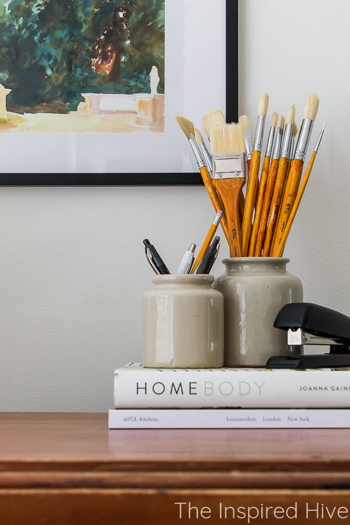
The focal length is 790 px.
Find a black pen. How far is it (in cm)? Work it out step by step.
Position in the image: (209, 258)
Opposite edges: (201, 274), (219, 237)
Apparent span = √((219 − 201)² + (274 − 237)²) = 41 px
Actual span ≈ 4.0 cm
Depth = focal length × actual span / apparent span = 790 × 4.0 / 41 = 77.1 cm
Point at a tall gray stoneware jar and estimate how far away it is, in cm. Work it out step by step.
Position in the image: (256, 308)
Opposite edges: (250, 366), (261, 257)
Apparent span = √((261 − 250)² + (366 − 257)²) = 110 px
Actual span ≈ 10.4 cm
Depth = focal length × actual span / apparent span = 790 × 10.4 / 110 = 74.7 cm
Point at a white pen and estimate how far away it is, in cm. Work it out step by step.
Position in the image: (186, 261)
Opposite edges: (181, 275), (194, 244)
Apparent span = √((194 − 181)² + (275 − 244)²) = 34 px
Actual span ≈ 3.2 cm
Depth = focal length × actual span / apparent span = 790 × 3.2 / 34 = 74.4 cm
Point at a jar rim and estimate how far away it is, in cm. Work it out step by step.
Position in the image: (256, 259)
Opposite edges: (221, 261), (290, 259)
Apparent span = √((290 − 221)² + (261 − 259)²) = 69 px
Actual span ≈ 6.6 cm
Depth = focal length × actual span / apparent span = 790 × 6.6 / 69 = 75.6 cm
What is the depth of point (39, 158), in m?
0.89
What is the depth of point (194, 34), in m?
0.90
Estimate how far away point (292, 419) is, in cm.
67.8
